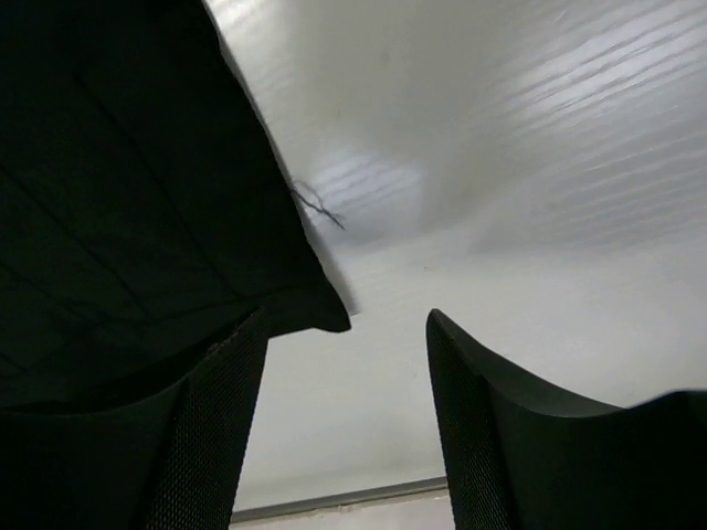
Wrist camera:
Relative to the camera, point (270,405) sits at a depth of 0.253 m.
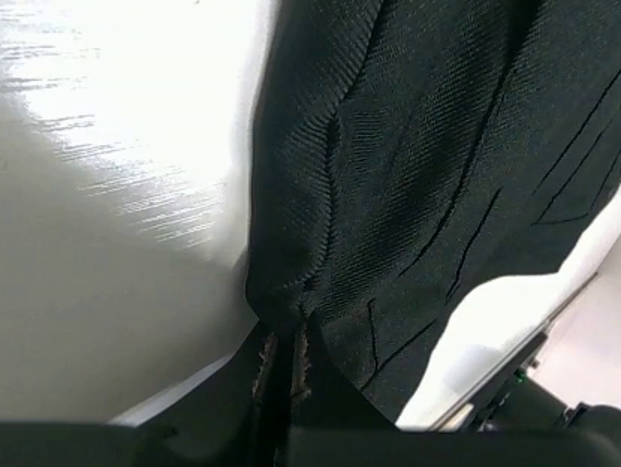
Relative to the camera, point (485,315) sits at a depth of 0.363 m.
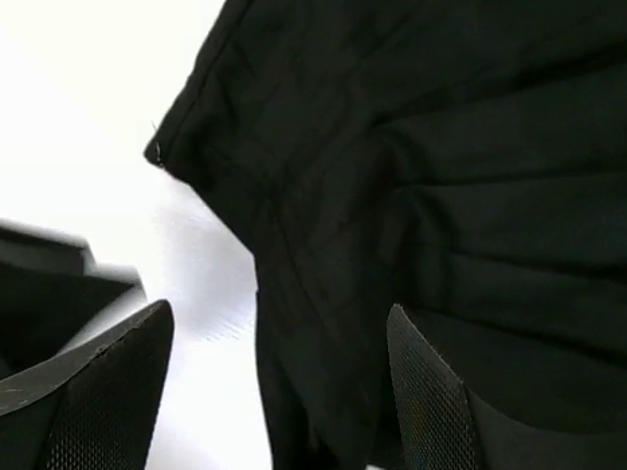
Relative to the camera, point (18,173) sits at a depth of 0.470 m.
